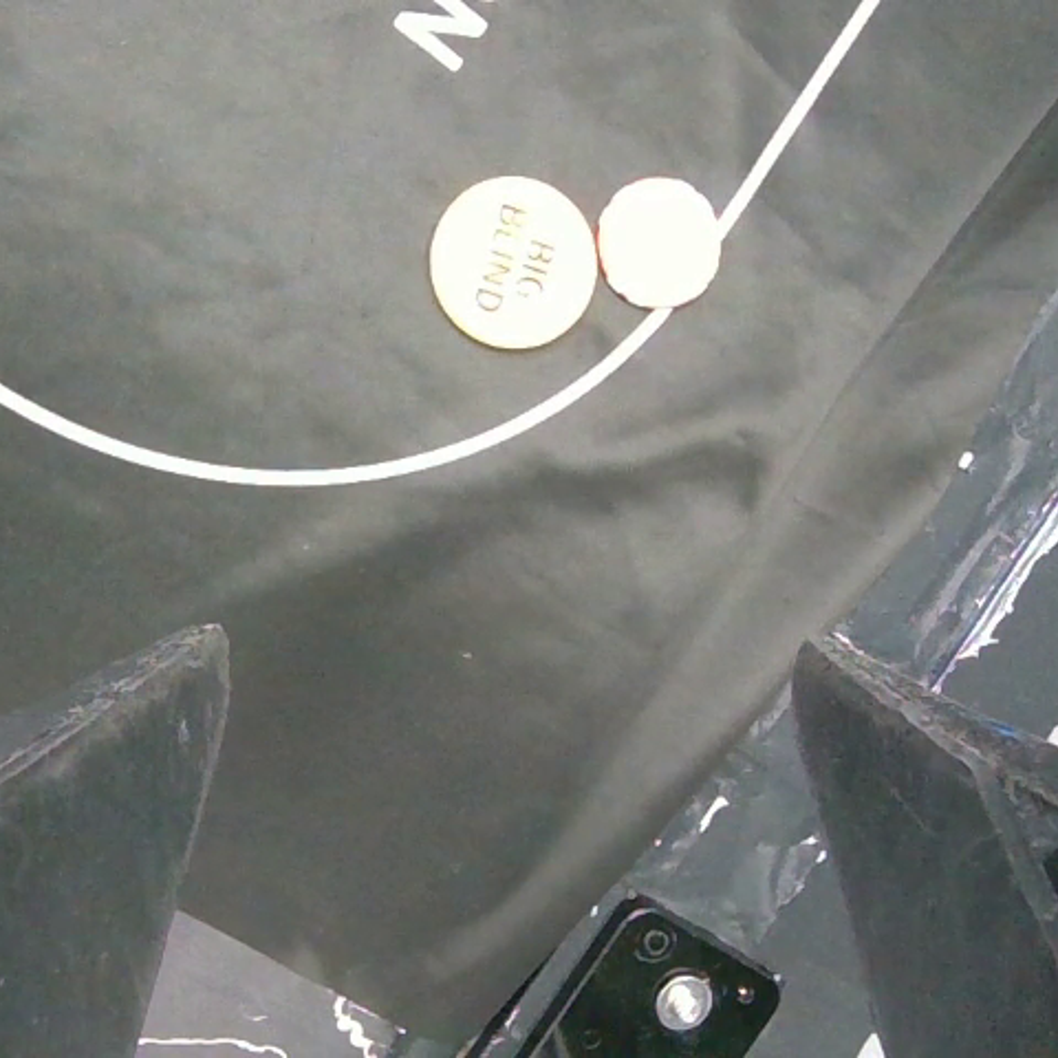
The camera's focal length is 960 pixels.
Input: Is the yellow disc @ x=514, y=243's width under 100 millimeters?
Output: yes
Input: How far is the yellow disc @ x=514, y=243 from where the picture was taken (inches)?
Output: approximately 11.3 inches
